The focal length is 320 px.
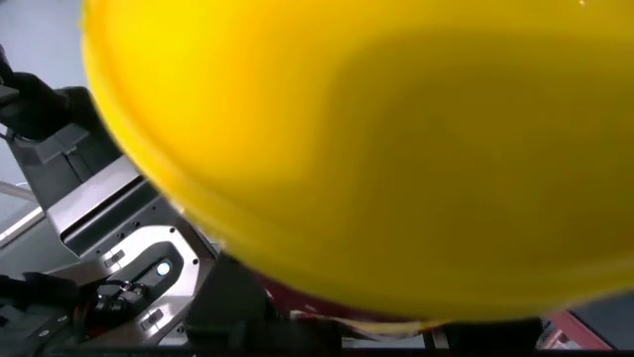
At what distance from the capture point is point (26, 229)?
148.7cm

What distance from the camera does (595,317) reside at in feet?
1.823

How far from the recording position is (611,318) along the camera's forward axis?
0.551 metres
